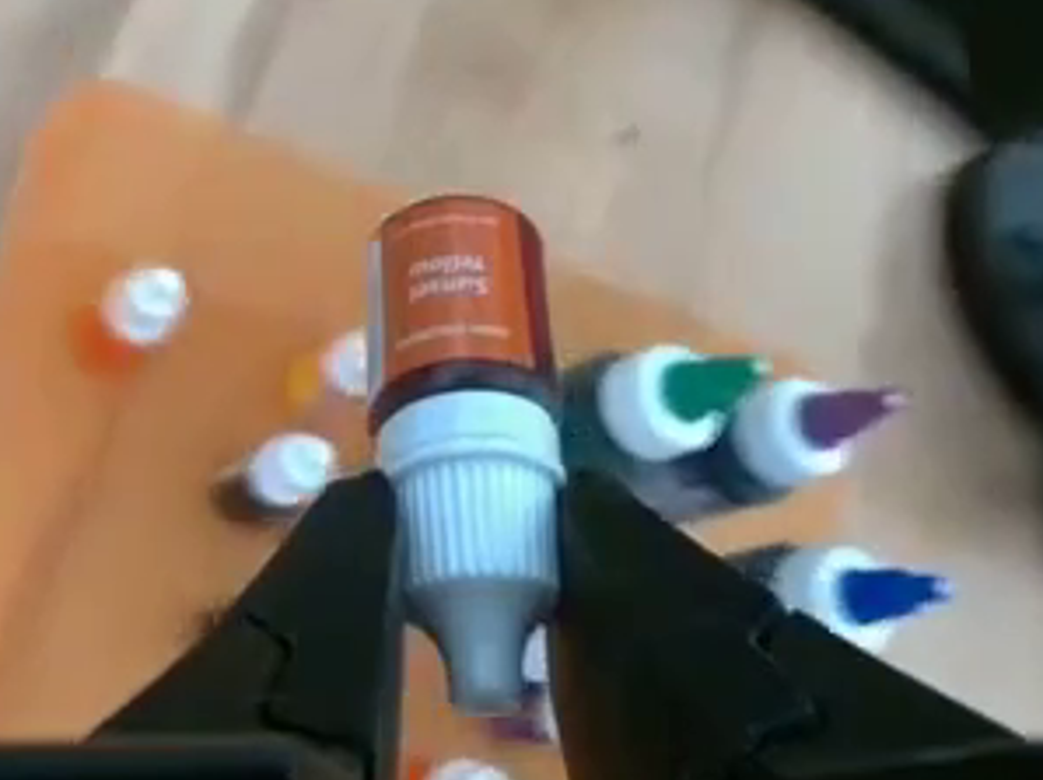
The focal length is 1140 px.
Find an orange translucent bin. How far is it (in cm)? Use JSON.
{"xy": [78, 557], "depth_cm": 28.3}
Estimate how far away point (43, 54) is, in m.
0.322
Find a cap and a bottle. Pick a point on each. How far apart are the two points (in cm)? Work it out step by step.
Cap: pixel (295, 463), depth ≈ 27.8 cm
Bottle: pixel (460, 274), depth ≈ 9.8 cm
Difference in the image plane ≈ 4.6 cm
Depth difference = 27.8 − 9.8 = 18.0 cm
Distance = √(difference in the image plane² + depth difference²) = √(4.6² + 18.0²) = 18.6 cm
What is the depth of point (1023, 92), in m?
0.138
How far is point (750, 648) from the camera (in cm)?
6.9
